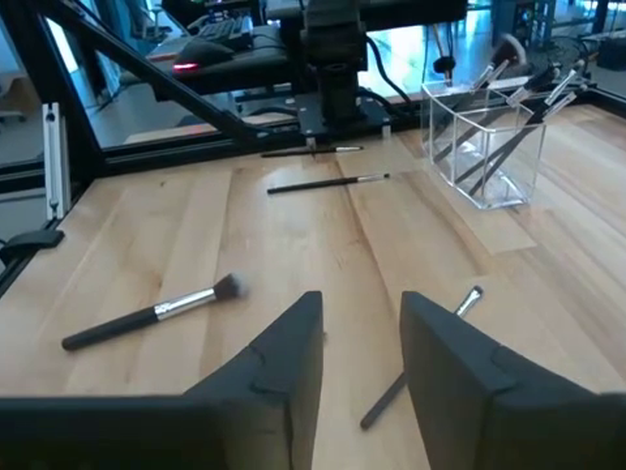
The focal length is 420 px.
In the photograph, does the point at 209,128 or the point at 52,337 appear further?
the point at 209,128

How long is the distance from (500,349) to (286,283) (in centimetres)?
27.8

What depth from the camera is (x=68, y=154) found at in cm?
55.7

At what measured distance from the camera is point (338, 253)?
0.371 m

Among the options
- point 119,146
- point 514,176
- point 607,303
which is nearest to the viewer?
point 607,303

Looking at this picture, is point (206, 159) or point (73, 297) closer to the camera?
point (73, 297)

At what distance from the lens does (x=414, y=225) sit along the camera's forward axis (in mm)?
394

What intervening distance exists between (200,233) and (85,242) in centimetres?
12.5

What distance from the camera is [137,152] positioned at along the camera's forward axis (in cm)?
61.3

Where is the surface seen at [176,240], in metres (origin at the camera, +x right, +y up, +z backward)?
(-0.135, -0.006, -0.426)

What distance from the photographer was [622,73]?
3303mm

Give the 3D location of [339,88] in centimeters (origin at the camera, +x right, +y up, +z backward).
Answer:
(3.7, 19.8, -57.3)

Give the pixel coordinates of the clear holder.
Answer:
[487,149]

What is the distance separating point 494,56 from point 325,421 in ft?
1.325

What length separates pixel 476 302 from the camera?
300 millimetres

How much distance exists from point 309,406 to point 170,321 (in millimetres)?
275

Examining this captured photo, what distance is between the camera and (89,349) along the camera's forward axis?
0.313 m

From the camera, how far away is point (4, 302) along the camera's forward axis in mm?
376
